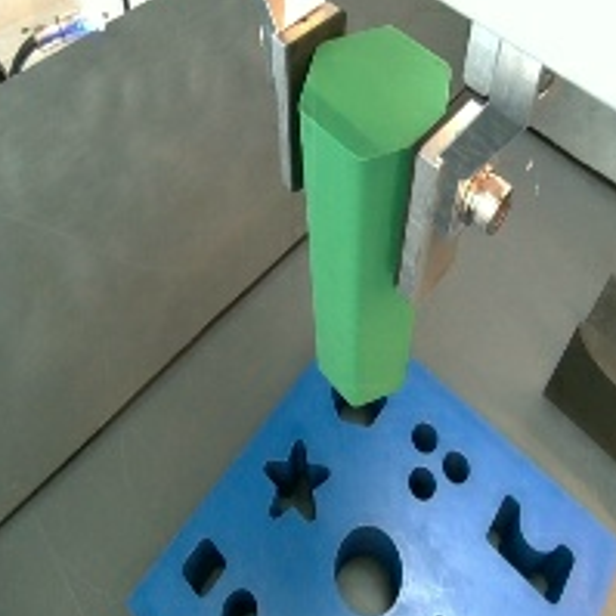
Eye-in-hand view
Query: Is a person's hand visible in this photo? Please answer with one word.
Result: No
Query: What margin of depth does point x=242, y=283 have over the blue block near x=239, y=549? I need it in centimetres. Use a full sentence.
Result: Along the viewing axis, point x=242, y=283 lies beyond the blue block near x=239, y=549 by 15.2 centimeters.
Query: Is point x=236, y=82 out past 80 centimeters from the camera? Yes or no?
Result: No
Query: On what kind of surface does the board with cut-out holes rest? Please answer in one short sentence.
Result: It rests on a flat grey surface.
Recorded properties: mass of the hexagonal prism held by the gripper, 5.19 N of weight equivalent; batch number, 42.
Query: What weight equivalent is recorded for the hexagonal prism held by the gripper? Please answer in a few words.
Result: 5.19 N
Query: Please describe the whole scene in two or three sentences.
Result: A green hexagonal prism is held between two metal gripper fingers above a blue board. The board has several cut-out holes, including a star, a large circle and a group of three small circles. The board lies on a flat grey surface, and part of a dark object is visible at the right edge.
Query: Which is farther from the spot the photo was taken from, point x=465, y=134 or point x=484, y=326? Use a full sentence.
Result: Of point x=465, y=134 and point x=484, y=326, the more distant from the viewpoint is point x=484, y=326.
